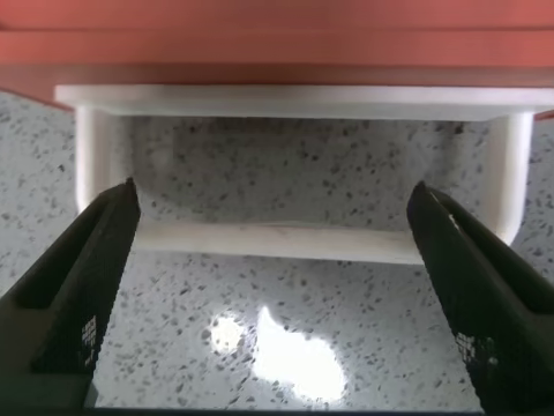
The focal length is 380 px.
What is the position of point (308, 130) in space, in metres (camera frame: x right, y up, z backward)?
(0.013, 0.034, -0.165)

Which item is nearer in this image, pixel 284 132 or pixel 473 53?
pixel 473 53

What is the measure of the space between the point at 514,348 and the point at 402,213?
0.094 metres

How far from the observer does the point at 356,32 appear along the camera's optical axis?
0.087m

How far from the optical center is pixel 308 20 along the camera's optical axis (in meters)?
0.089

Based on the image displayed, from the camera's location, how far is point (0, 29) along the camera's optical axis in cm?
8.8

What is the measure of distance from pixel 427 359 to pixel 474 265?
0.100 metres

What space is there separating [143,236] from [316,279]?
81mm

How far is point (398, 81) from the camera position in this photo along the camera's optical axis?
10.2 cm

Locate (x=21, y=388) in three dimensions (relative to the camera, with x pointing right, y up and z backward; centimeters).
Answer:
(-4.2, -2.9, -5.7)

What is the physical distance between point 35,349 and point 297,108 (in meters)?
0.095

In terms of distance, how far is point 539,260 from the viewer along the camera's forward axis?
16.9cm

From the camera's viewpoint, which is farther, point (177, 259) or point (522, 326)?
point (177, 259)

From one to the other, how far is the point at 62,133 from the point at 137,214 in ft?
0.261

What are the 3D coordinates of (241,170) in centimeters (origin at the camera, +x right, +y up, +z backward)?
(-1.6, 1.7, -16.7)

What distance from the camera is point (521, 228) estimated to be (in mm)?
168

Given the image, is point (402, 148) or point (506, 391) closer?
point (506, 391)

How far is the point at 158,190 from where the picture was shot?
0.168 metres

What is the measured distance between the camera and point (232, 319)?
0.172m

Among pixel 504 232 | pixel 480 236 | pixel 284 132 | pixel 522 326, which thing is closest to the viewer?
pixel 522 326

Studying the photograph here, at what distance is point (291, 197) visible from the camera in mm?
168

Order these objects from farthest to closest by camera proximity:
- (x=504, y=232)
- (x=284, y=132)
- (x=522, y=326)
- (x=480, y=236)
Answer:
(x=284, y=132), (x=504, y=232), (x=480, y=236), (x=522, y=326)

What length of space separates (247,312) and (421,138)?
10.8cm
